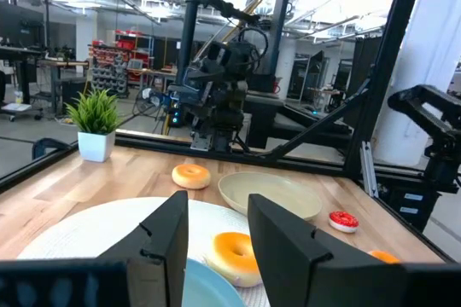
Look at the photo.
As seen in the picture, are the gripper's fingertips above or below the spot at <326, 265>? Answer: Above
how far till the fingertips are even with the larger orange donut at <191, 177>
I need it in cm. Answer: About 34.8 centimeters
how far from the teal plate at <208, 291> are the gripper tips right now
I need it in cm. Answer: About 20.2 centimeters
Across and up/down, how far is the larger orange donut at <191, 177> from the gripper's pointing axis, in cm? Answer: 2.1 centimeters left; 14.7 centimeters down
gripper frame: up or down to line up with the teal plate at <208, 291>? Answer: Down
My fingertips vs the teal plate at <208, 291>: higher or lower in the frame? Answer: Higher
